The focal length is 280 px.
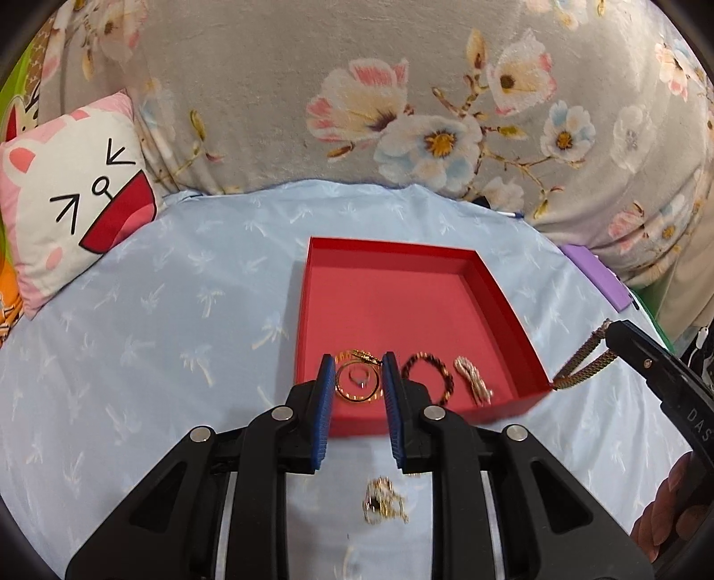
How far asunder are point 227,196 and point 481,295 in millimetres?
499

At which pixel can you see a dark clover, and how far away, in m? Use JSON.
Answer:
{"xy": [384, 506], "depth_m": 0.166}

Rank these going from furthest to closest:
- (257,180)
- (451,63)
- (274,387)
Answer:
(257,180) → (451,63) → (274,387)

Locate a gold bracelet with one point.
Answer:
[357,355]

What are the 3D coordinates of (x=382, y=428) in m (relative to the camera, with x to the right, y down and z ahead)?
(0.020, 0.111, 0.199)

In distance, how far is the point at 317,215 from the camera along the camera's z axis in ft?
1.51

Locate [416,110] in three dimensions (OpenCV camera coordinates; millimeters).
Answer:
(108, -329, 419)

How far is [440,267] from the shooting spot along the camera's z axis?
0.40 meters

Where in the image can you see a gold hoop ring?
(357, 395)

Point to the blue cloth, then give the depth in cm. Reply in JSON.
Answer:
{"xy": [178, 357], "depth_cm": 24.0}

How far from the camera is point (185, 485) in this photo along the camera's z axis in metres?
0.04

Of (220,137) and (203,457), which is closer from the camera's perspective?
(203,457)

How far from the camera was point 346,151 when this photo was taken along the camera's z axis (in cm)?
48.9

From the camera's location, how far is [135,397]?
19.1cm

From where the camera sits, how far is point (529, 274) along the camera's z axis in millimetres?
450

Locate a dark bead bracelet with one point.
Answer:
[430,377]

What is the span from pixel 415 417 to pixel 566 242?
772 millimetres

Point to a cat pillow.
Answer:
(71, 196)

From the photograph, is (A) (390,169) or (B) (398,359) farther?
(A) (390,169)

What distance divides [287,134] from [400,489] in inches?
21.76

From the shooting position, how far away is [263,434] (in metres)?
0.06

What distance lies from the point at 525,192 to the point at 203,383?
0.72 meters

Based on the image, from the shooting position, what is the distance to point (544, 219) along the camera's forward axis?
56.5cm
